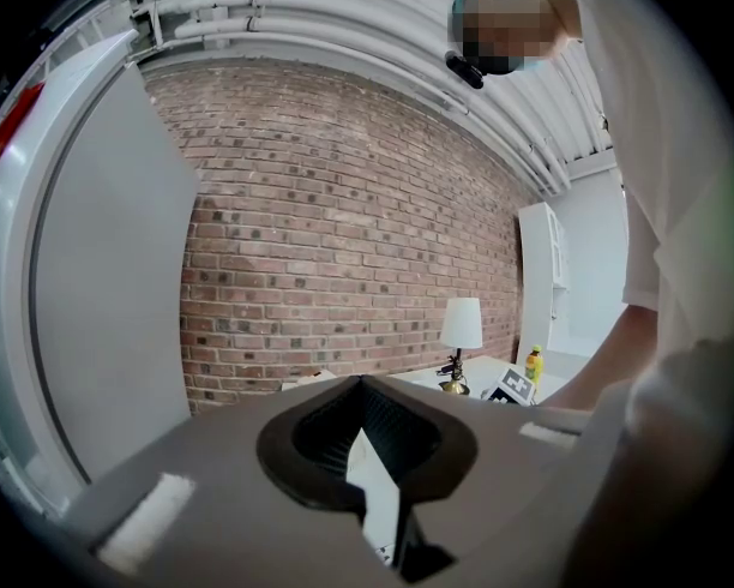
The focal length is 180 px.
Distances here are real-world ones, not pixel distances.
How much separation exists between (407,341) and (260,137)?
1.183 meters

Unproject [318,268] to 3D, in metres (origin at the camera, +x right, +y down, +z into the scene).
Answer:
(-0.193, -0.103, 0.700)

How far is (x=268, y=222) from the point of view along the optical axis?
61.8 centimetres

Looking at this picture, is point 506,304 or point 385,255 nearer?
point 385,255

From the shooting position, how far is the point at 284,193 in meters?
0.635

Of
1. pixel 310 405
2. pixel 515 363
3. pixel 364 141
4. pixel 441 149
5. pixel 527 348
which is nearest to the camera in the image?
pixel 310 405

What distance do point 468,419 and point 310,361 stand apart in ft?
2.397

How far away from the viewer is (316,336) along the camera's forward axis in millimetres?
704

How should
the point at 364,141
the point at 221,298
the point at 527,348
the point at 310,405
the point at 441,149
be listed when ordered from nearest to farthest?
the point at 310,405, the point at 221,298, the point at 364,141, the point at 441,149, the point at 527,348

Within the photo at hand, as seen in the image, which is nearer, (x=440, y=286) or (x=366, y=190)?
(x=366, y=190)

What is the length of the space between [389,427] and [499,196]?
74.89 inches

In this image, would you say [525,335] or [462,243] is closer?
[462,243]

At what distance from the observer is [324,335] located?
2.353 ft

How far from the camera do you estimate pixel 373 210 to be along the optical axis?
2.591 ft

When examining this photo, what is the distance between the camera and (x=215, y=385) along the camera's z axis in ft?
1.801

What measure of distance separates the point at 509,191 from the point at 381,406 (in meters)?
2.166

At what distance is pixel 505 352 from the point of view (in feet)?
4.272

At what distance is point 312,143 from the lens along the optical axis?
26.15 inches

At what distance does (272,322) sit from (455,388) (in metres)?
0.737

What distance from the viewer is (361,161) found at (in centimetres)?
76.0

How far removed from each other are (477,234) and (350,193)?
91.4cm

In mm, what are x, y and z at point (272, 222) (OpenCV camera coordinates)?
(-365, -276, 626)

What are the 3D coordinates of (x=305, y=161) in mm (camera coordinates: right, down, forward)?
(-268, -579, 658)
